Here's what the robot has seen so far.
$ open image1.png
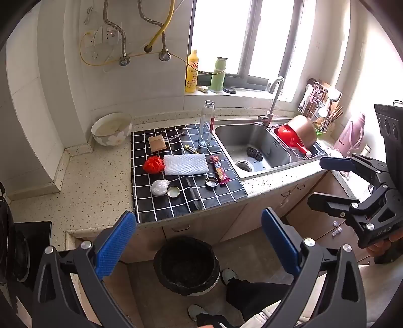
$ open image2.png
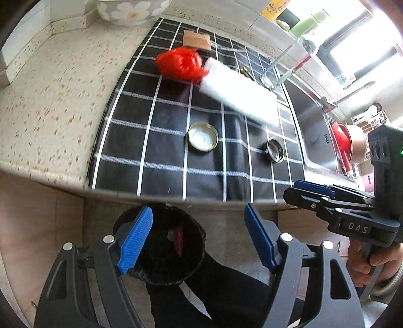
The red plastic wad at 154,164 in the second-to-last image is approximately 8 centimeters in width.
